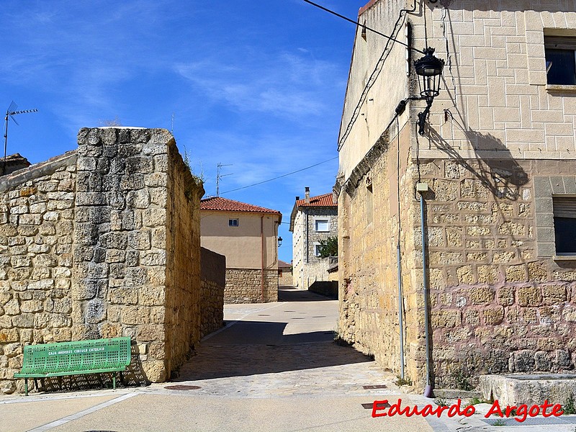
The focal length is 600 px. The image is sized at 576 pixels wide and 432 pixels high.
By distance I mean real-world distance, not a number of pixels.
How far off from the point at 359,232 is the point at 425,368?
5.23 m

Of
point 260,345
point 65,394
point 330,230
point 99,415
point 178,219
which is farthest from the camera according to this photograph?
point 330,230

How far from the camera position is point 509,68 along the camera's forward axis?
8.74 meters

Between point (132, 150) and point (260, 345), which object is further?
point (260, 345)

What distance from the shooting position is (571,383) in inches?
269

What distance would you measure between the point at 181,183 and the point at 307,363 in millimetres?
4035

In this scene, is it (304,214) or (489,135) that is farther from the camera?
(304,214)

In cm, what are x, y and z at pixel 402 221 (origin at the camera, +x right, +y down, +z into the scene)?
(169, 8, 888)

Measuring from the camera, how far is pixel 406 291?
343 inches

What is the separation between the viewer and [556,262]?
27.7 feet

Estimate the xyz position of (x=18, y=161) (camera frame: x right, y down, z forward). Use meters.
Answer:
(-5.71, -1.15, 12.80)

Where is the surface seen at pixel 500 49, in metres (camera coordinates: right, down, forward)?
(3.09, -2.42, 8.77)

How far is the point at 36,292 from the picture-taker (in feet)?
29.0

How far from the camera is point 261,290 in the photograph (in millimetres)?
33406

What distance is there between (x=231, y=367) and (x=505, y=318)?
4.76 meters

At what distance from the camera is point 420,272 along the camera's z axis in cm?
829

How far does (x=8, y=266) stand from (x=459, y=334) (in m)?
6.55

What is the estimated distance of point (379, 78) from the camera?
10719 millimetres

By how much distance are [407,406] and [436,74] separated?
14.1 feet

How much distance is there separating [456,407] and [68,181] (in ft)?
20.5

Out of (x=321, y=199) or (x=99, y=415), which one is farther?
(x=321, y=199)

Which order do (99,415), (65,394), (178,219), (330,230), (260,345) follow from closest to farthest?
(99,415)
(65,394)
(178,219)
(260,345)
(330,230)

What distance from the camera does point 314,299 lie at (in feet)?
115
